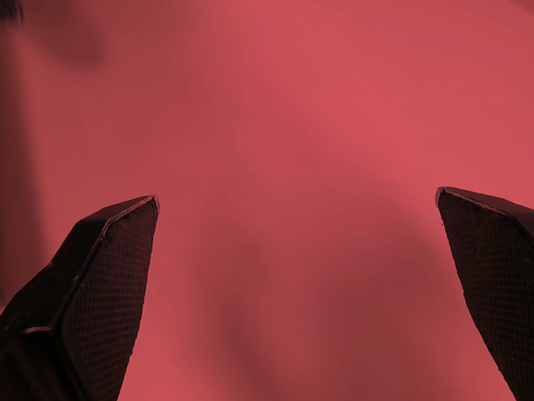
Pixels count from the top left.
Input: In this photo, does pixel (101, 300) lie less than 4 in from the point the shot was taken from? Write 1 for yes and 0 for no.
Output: 1
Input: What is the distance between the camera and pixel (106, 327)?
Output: about 2.7 in
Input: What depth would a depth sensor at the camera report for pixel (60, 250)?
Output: about 2.7 in
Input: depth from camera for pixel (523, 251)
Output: about 2.8 in
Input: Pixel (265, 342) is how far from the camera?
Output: about 5.9 in
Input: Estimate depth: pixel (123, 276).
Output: about 3.0 in
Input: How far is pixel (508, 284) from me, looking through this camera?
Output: about 2.9 in
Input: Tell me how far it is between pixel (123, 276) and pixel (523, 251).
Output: about 2.9 in
